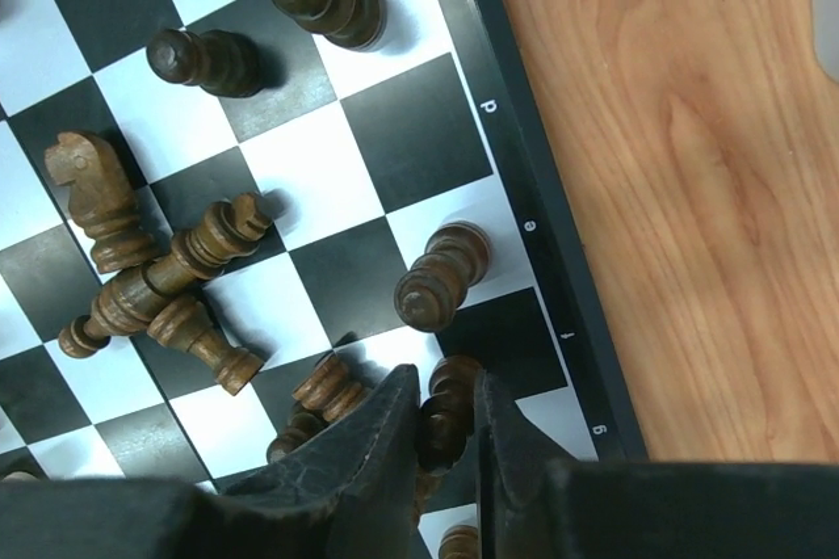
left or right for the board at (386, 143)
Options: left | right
left

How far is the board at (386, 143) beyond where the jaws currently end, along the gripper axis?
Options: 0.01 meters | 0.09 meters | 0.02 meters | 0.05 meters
0.05 meters

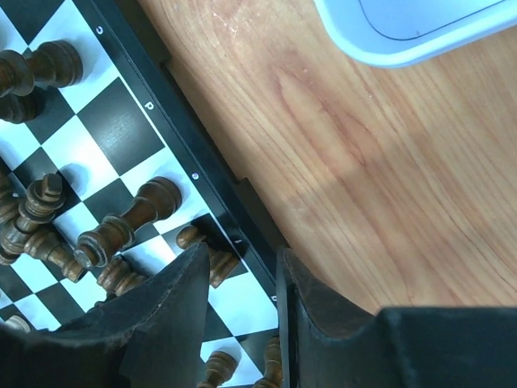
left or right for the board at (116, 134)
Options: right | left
left

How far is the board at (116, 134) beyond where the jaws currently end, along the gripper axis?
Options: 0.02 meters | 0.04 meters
0.04 meters

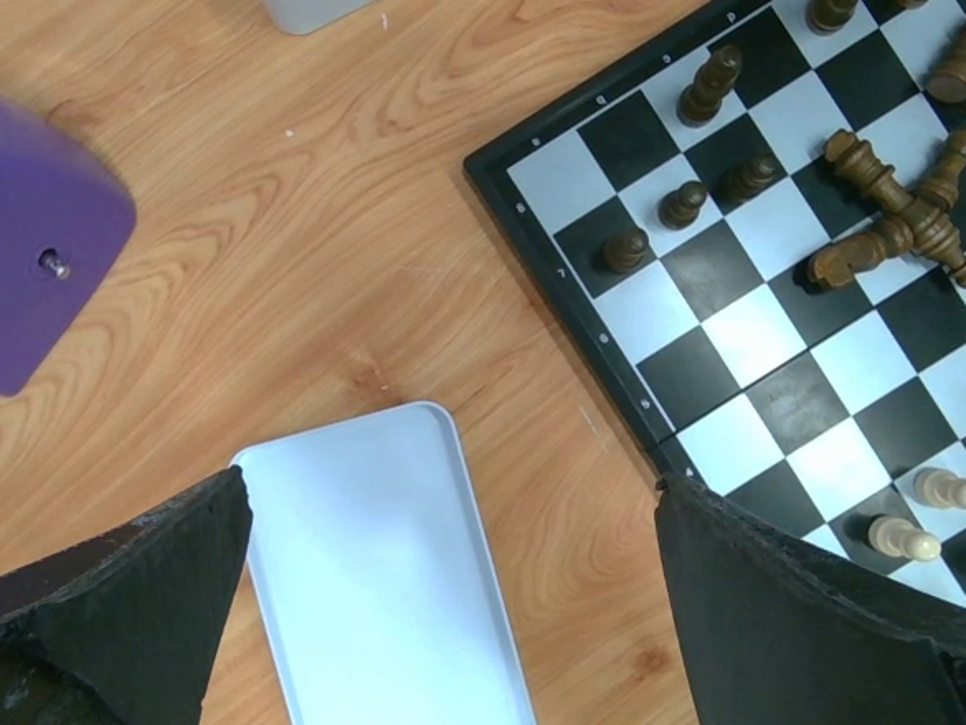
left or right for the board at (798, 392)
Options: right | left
right

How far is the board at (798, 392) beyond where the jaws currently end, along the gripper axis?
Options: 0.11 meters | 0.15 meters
0.11 meters

